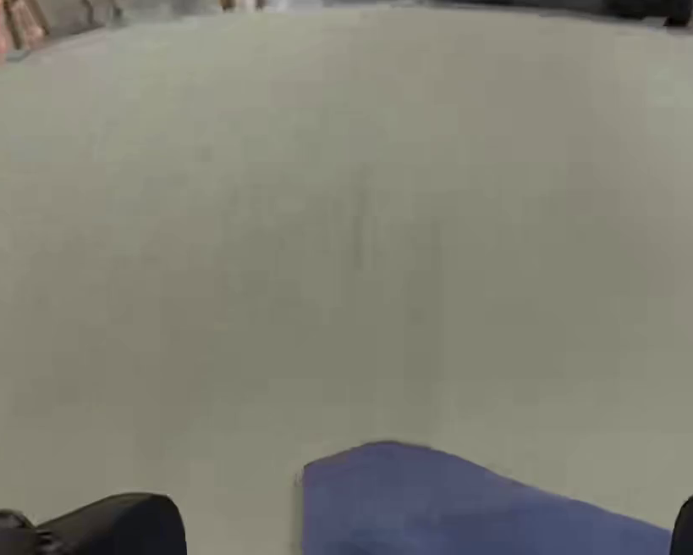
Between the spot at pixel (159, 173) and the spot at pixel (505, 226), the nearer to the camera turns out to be the spot at pixel (505, 226).
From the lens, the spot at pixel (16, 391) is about 22.7 centimeters away.
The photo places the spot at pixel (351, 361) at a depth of 21.7 centimeters.
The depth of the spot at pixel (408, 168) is 33.2 centimeters.
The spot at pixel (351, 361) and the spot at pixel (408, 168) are 16.8 centimeters apart.
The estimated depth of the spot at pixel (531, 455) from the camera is 17.0 centimeters.
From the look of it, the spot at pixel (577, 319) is 21.6 centimeters from the camera.
